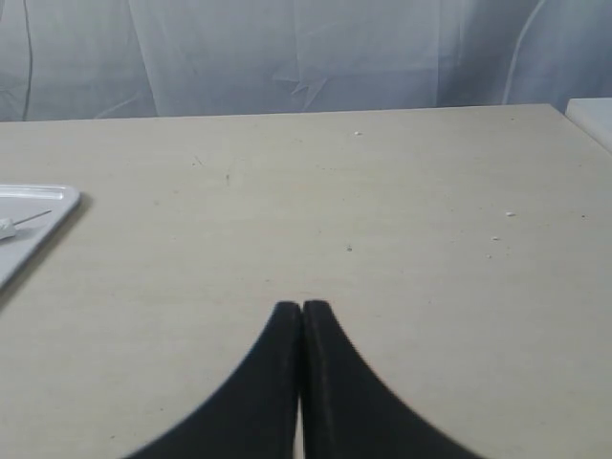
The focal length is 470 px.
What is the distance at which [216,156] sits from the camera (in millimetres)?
576

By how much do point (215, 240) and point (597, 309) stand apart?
1.035ft

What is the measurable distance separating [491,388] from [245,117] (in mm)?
492

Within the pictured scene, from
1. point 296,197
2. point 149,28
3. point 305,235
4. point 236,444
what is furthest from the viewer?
point 149,28

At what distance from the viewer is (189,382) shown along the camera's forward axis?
31.0 cm

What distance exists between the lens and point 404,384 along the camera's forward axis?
0.306 m

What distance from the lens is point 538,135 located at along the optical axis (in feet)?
1.987

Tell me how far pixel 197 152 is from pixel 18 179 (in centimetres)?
20.0

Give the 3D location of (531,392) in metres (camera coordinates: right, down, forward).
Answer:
(0.142, 0.115, 0.300)

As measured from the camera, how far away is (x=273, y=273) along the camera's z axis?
15.65 inches

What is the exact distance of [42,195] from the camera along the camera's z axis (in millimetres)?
497

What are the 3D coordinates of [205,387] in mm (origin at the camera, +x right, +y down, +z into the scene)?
(-65, 116, 307)

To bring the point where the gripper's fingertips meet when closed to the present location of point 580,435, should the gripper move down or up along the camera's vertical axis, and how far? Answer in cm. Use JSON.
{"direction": "down", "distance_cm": 9.9}

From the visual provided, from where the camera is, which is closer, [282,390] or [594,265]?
[282,390]

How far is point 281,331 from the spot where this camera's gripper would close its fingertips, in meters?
0.024

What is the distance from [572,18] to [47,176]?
2.489ft

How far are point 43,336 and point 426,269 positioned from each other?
0.300 m

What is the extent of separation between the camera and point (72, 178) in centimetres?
53.9

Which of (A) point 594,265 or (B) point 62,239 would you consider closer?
(A) point 594,265

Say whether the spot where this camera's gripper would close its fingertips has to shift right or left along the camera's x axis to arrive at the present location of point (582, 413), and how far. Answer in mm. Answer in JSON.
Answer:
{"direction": "right", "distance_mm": 168}

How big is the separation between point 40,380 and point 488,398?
290 mm

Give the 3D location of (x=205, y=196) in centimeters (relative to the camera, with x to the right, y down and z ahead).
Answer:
(-10.6, -1.4, 50.0)

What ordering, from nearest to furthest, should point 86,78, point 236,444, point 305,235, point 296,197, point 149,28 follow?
point 236,444 → point 305,235 → point 296,197 → point 149,28 → point 86,78

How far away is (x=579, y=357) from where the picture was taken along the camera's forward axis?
12.63 inches

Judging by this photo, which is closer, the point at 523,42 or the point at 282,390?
the point at 282,390

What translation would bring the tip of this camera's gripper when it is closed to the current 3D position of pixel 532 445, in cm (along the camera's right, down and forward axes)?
(13.0, 10.3, 15.2)

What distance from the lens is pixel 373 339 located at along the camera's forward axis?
13.23 inches
